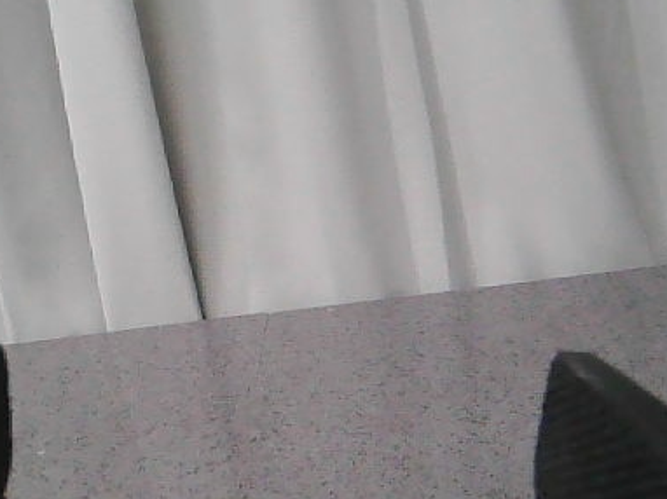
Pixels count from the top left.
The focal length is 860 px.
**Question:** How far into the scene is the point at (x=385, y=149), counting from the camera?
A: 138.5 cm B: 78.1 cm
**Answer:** B

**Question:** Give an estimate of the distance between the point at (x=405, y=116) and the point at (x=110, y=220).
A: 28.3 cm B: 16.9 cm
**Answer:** A

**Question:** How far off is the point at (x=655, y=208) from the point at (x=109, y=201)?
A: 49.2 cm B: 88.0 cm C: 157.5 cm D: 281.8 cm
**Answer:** A

